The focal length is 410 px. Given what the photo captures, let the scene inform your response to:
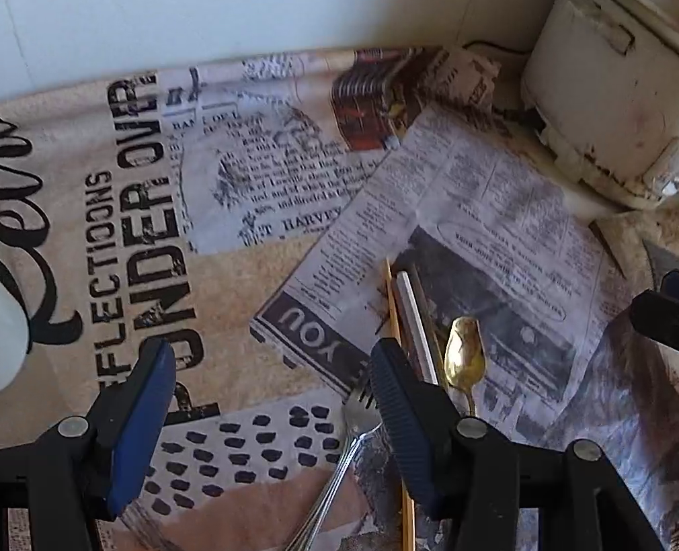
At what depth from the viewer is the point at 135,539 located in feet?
0.581

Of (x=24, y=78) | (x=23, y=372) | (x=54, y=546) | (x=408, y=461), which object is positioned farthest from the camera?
(x=24, y=78)

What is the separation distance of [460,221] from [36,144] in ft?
1.235

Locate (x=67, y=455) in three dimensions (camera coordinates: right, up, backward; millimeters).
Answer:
(-50, -36, -61)

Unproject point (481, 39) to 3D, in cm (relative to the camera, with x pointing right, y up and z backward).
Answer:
(17.6, 26.6, -40.5)

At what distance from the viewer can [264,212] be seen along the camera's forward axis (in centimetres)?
30.1

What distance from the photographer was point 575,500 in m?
0.060

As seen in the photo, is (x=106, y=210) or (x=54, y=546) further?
(x=106, y=210)

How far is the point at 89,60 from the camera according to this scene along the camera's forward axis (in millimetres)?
259

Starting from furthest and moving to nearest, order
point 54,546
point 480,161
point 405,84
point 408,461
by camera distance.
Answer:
point 405,84, point 480,161, point 408,461, point 54,546

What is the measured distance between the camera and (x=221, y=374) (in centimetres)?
23.8

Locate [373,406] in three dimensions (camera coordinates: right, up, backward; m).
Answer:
(0.023, -0.081, -0.247)

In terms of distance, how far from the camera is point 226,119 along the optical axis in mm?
343

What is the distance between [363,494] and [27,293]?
0.851 feet

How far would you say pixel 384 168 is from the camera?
34.4 cm

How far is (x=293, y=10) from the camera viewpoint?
0.305 m

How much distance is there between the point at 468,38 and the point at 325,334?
0.370 metres

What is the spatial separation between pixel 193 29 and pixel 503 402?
373 millimetres

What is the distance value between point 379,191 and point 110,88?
23.3 cm

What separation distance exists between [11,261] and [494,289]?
0.368 metres

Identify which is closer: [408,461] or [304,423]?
[408,461]

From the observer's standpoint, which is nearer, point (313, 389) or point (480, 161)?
point (313, 389)

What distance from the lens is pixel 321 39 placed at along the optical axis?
0.342 metres
